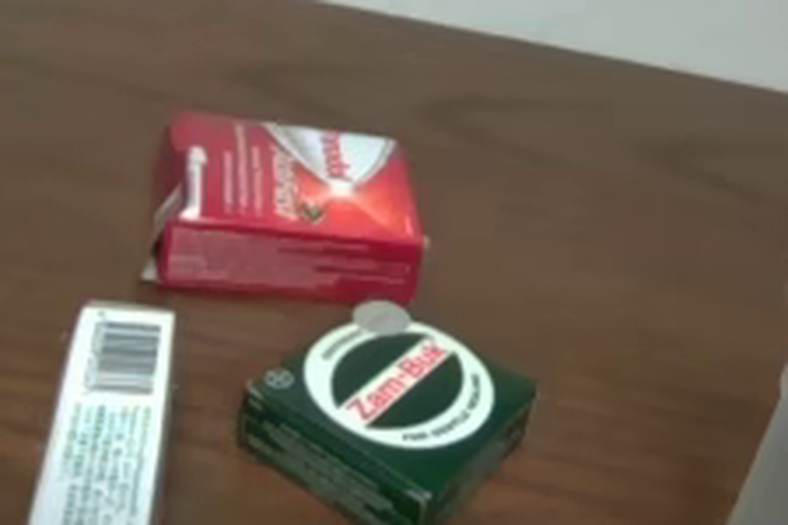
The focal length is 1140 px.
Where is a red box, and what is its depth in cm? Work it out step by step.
Location: (285, 201)
Endpoints: (160, 197), (418, 220)
Size in the image = sqrt((418 - 160)**2 + (220 - 197)**2) = 259 px
Real size ~ 8.7 cm
Distance from the camera = focal length * real size / size in the image = 1140 * 8.7 / 259 = 38.3 cm
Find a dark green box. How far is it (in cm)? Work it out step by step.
Location: (386, 418)
Endpoints: (328, 499), (437, 332)
Size in the image = sqrt((437 - 328)**2 + (499 - 332)**2) = 199 px
Real size ~ 6.1 cm
Distance from the camera = focal length * real size / size in the image = 1140 * 6.1 / 199 = 34.9 cm
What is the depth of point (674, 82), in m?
0.628
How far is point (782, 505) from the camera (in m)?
0.289
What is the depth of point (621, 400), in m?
0.392
